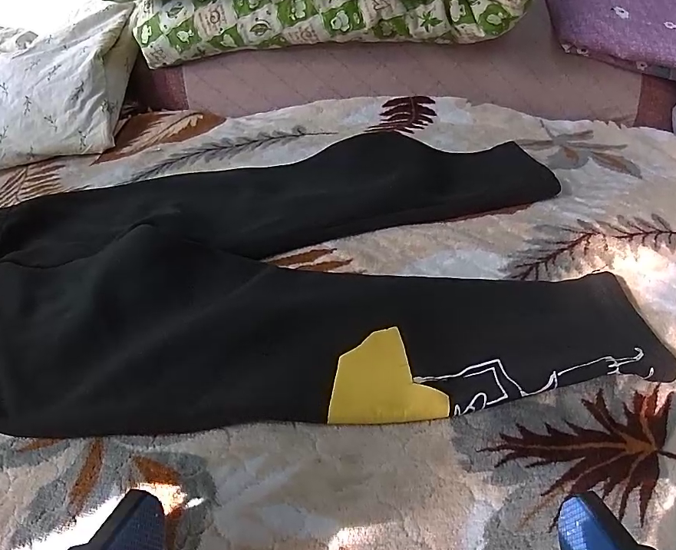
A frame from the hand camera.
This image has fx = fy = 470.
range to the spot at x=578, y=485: 186 millimetres
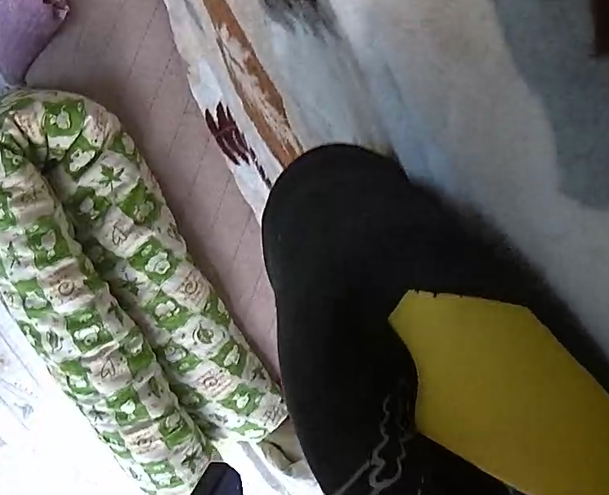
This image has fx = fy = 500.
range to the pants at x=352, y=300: 100 millimetres
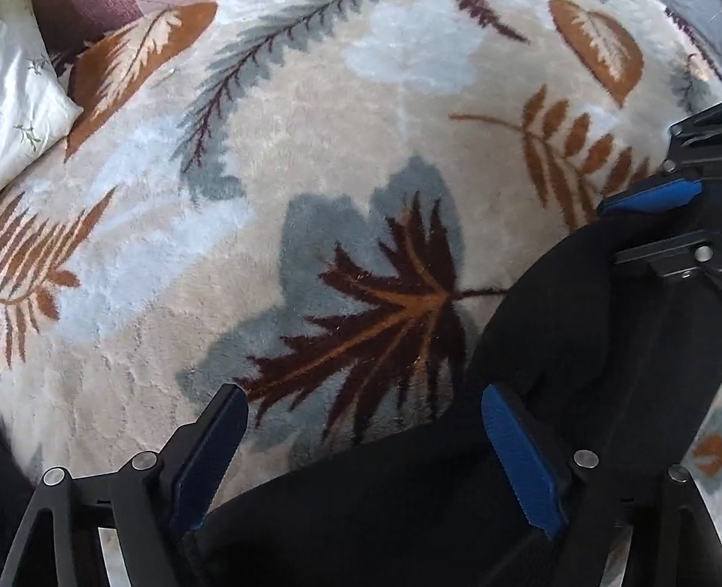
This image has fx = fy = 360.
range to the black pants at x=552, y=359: 141 millimetres
